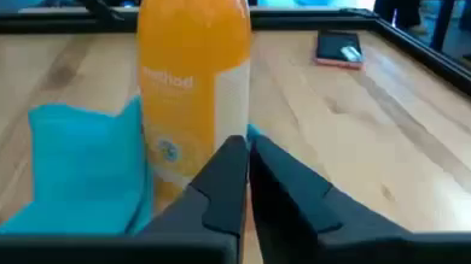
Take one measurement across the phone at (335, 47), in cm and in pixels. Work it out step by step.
Physical span ~ 7.2 cm
Edge pixels: (317, 45), (361, 52)
Span in the image = sqrt((361 - 317)**2 + (52 - 45)**2) = 45 px
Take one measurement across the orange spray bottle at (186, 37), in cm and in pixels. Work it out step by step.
Physical span ~ 8.1 cm
Edge pixels: (138, 37), (251, 37)
Span in the image = 251 - 138 = 113 px
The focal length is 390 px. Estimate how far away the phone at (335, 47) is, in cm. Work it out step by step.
Depth = focal length * physical span / span in the image = 390 * 7.2 / 45 = 62.4 cm
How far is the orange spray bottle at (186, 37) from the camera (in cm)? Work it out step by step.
Depth = focal length * physical span / span in the image = 390 * 8.1 / 113 = 28.0 cm
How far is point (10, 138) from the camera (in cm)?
40.6
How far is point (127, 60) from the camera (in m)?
0.603
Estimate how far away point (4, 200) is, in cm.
32.0
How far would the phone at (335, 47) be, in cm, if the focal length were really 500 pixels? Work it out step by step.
Depth = focal length * physical span / span in the image = 500 * 7.2 / 45 = 80.0 cm
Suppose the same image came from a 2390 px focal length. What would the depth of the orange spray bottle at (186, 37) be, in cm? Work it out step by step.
Depth = focal length * physical span / span in the image = 2390 * 8.1 / 113 = 171.3 cm
